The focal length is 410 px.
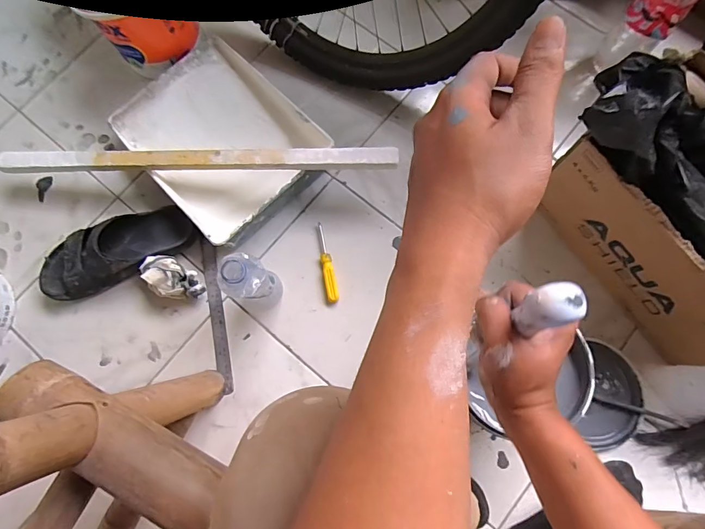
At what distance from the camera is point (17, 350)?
2.515 ft

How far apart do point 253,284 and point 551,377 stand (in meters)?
0.407

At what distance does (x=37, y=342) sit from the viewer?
0.750 metres

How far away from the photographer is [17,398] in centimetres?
39.6

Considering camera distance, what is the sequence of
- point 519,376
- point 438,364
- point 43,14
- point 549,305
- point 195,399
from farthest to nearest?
1. point 43,14
2. point 195,399
3. point 519,376
4. point 549,305
5. point 438,364

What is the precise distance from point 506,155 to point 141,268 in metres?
0.676

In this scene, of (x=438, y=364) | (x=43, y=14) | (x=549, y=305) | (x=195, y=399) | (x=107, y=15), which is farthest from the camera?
(x=43, y=14)

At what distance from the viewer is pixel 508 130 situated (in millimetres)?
205

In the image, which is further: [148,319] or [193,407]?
[148,319]

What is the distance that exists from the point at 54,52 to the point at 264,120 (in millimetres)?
475

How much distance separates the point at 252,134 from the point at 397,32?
0.323 meters

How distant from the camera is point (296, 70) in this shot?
2.706ft

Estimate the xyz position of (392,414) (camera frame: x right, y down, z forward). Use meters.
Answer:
(0.018, 0.068, 0.187)

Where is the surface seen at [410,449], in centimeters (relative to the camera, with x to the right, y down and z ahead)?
(2.6, 8.2, 18.3)

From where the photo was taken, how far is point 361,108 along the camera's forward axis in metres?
0.845

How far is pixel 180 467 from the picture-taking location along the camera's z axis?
0.393 meters

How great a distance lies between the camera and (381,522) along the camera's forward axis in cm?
17.4

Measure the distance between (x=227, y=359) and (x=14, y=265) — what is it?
44.0 centimetres

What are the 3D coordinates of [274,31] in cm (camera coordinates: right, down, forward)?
(-15.1, -45.2, 80.4)

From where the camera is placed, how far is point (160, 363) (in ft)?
2.422

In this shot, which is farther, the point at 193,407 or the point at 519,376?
the point at 193,407

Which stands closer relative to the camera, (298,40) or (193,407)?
(193,407)

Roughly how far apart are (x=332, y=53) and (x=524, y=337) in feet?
2.274
